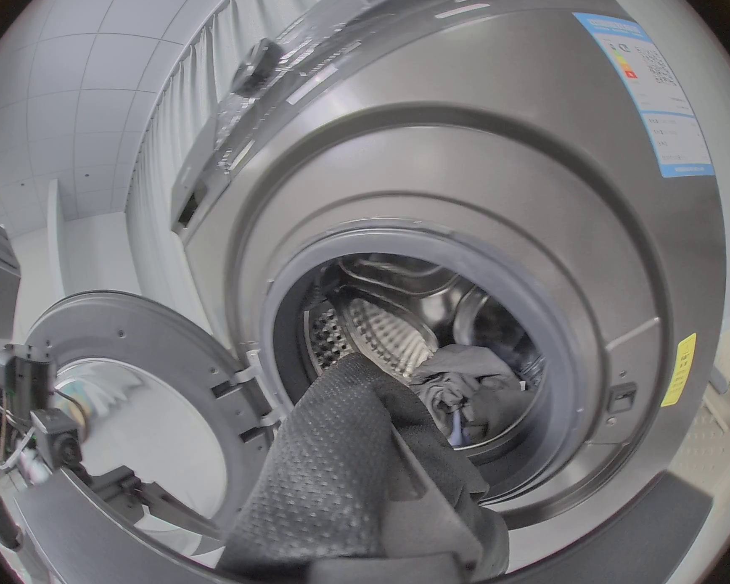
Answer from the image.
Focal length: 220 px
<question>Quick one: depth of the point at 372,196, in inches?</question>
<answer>Close to 5.7 inches.</answer>
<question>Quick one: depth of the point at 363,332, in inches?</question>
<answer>Close to 21.7 inches.</answer>
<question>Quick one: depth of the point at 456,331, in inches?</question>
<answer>Close to 16.0 inches.</answer>
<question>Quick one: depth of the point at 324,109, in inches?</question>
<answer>Close to 5.0 inches.</answer>
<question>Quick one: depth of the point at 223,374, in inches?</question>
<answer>Close to 9.5 inches.</answer>
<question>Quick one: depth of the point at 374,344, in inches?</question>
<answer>Close to 21.3 inches.</answer>
